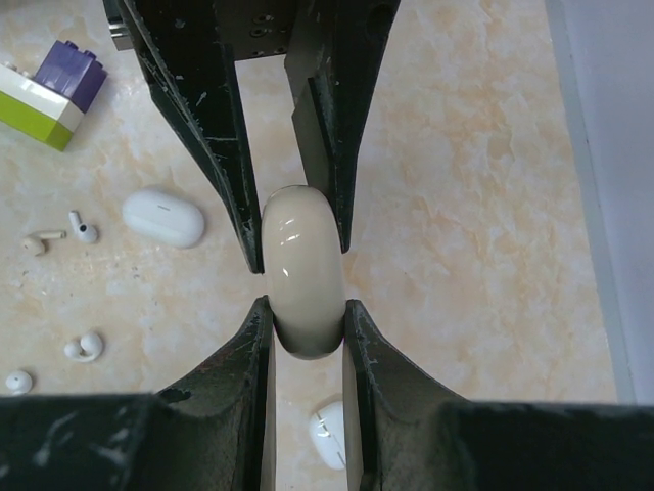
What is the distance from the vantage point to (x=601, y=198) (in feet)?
1.53

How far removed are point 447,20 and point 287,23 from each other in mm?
354

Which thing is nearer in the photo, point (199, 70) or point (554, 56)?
point (199, 70)

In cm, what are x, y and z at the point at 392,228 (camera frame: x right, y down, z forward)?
(6.2, -1.6, 41.7)

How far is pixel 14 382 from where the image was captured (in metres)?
0.35

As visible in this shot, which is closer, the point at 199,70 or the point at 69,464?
the point at 69,464

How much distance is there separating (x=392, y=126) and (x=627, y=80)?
23.1cm

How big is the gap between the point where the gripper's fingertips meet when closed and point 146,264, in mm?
276

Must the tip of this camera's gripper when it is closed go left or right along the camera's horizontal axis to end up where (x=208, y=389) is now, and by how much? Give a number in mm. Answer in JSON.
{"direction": "left", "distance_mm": 17}

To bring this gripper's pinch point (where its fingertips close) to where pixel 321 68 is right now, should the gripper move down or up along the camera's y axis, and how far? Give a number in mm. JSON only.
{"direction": "up", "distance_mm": 72}

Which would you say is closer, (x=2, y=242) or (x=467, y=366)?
(x=2, y=242)

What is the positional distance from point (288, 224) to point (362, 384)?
0.170 ft

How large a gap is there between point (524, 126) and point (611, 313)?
0.22 meters

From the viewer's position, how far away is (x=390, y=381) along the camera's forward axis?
82 mm

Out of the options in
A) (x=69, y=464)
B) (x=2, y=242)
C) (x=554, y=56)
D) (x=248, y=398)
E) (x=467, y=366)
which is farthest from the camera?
(x=554, y=56)

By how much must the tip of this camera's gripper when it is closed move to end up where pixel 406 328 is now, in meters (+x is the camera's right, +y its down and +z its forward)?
(0.078, 0.056, 0.265)

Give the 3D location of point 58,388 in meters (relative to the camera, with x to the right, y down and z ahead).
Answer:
(-0.222, 0.118, 0.362)

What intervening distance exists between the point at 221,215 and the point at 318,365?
160 mm

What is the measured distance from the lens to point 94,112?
1.250 ft

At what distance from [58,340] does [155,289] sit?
0.287 ft

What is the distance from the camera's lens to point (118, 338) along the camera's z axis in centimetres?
37.2

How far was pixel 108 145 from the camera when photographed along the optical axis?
15.00 inches

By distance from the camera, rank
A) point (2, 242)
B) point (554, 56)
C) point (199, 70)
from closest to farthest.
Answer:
1. point (199, 70)
2. point (2, 242)
3. point (554, 56)

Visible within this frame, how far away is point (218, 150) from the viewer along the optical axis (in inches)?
4.85

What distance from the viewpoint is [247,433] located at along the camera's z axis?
0.07 meters

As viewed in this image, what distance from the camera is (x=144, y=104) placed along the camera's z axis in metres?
0.39

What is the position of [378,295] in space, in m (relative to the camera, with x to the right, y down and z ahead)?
(0.048, 0.046, 0.411)
